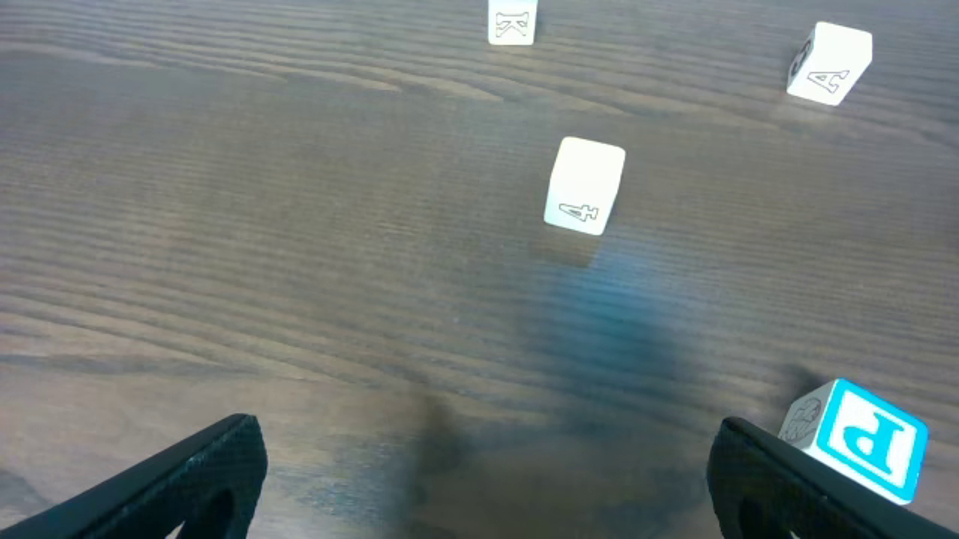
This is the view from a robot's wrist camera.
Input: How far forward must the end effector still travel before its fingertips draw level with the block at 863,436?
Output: 0.046 m.
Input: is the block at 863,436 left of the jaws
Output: No.
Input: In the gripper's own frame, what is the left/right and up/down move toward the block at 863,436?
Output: Right 0.124 m / down 0.045 m.
